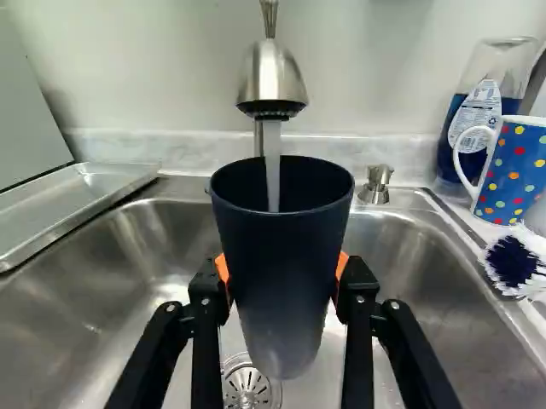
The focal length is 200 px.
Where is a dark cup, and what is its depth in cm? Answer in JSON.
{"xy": [283, 253], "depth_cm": 8.7}
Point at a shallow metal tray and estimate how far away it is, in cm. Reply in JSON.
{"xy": [48, 206], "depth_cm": 34.6}
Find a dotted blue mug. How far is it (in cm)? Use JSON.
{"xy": [513, 179], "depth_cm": 25.9}
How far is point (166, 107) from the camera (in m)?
0.44
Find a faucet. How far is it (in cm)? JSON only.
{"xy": [271, 94], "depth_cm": 12.5}
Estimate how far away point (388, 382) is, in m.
0.29
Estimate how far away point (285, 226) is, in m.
0.08
